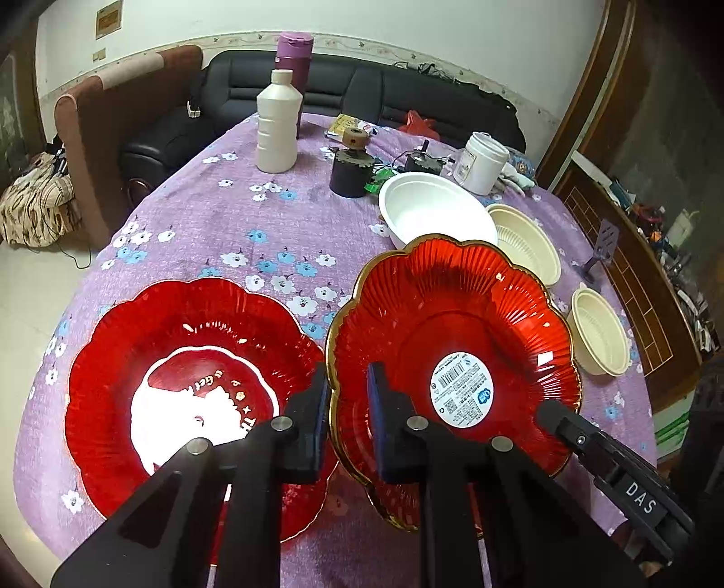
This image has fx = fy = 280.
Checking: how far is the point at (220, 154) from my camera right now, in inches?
Its depth is about 15.1 in.
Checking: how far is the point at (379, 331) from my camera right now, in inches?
Its depth is about 5.4 in.
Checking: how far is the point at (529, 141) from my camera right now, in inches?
Its depth is about 53.1 in.
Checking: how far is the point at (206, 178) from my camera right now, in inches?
Its depth is about 13.3 in.
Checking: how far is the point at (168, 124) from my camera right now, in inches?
Its depth is about 37.8 in.
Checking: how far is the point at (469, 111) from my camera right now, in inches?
Its depth is about 45.5 in.
